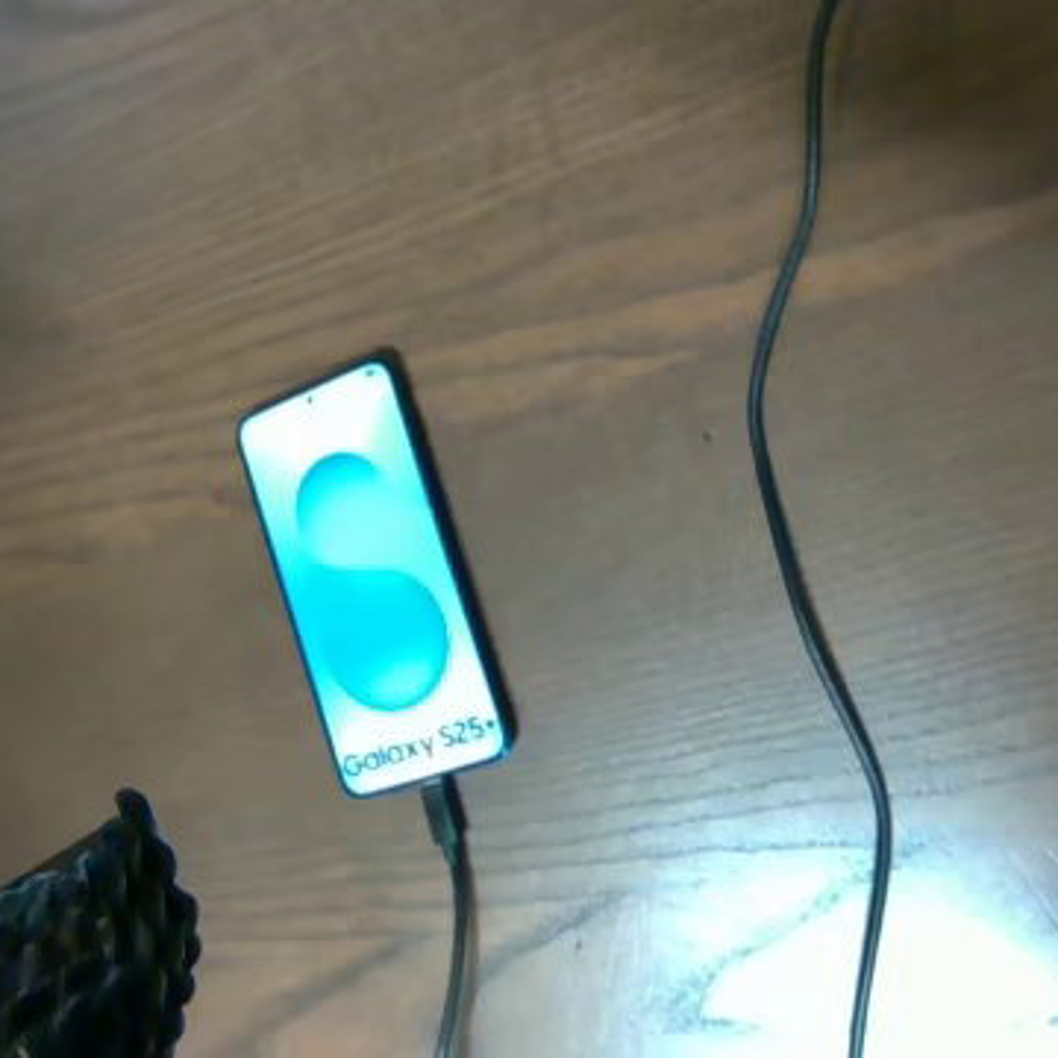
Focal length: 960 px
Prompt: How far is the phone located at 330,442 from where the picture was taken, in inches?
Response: Around 14.5 in.

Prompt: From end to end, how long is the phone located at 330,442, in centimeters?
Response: I'd put the phone located at 330,442 at 15.6 cm.

